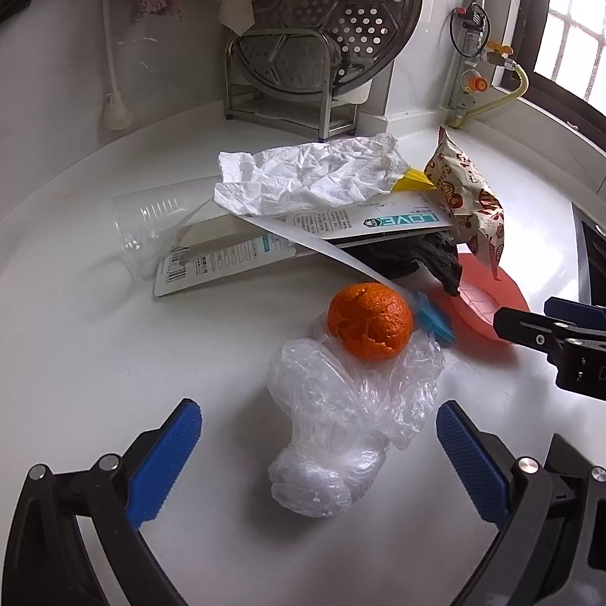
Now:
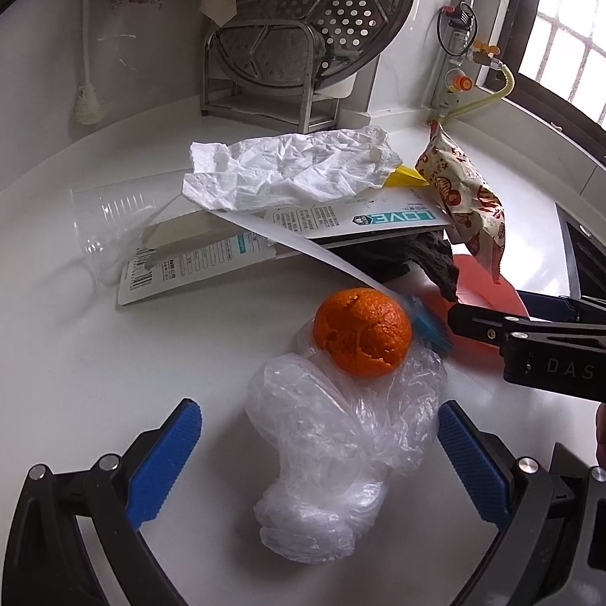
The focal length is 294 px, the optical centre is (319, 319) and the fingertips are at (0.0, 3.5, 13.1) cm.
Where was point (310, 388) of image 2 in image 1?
[318, 363]
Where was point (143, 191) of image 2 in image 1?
[177, 196]
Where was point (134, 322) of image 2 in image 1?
[168, 311]
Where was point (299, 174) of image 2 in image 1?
[315, 182]
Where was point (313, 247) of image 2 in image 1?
[327, 247]
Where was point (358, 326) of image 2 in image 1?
[366, 316]
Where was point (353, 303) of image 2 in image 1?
[360, 296]
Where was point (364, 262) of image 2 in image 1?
[374, 260]
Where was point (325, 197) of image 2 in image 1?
[338, 203]
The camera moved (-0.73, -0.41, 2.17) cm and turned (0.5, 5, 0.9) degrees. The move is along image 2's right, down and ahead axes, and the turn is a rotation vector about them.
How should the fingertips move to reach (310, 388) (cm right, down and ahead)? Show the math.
Same point in image 1: (318, 363)
Lens distortion: small
Without the rotation = (318, 363) rotated by (-0.5, -5, -0.9) degrees = (293, 366)
Parallax in y = 366 - 388 = -22 px
Pixels from centre = 366 - 319 = 47 px
Depth = (focal length × move down - pixels from centre × move ahead) / parallax = (294 × (-0.41) - 47 × 2.17) / (-22) = (-120.54 - 101.99) / (-22) = -222.53 / (-22) = 10.1 cm
Right of the camera = (x - centre x) × depth / focal length = (310 - 319) × 10.1 / 294 = -0.3 cm
Down from the camera = (y - centre y) × depth / focal length = (388 - 319) × 10.1 / 294 = 2.4 cm
From the fingertips = (right, down, depth) - fingertips = (-0.3, 2.4, 10.1) - (0.0, 3.5, 13.1) = (-0.3, -1.1, -3.0) cm
Between the fingers? maybe
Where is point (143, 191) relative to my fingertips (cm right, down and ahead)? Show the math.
Same point in image 1: (177, 196)
Lens distortion: too large to triangulate
Estimated depth ≈ 14.6 cm
Right of the camera ≈ -10.9 cm
Down from the camera ≈ -7.9 cm
From the fingertips = (right, down, depth) - fingertips = (-10.9, -7.9, 14.6) - (0.0, 3.5, 13.1) = (-10.9, -11.4, 1.5) cm
Between the fingers? no
